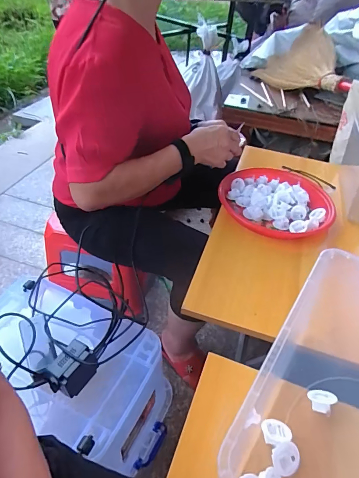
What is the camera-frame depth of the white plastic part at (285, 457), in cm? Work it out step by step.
Edges: (285, 441), (285, 477)
Actual size across the view ≈ 3.9 cm
Size in the image = 477 − 441 = 36 px
Focal length ≈ 330 px
Distance from the camera = focal length × actual size ÷ size in the image = 330 × 3.9 ÷ 36 = 35.8 cm
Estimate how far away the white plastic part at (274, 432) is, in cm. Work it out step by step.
Edges: (262, 432), (291, 432)
Actual size across the view ≈ 3.3 cm
Size in the image = 291 − 262 = 29 px
Distance from the camera = focal length × actual size ÷ size in the image = 330 × 3.3 ÷ 29 = 37.6 cm
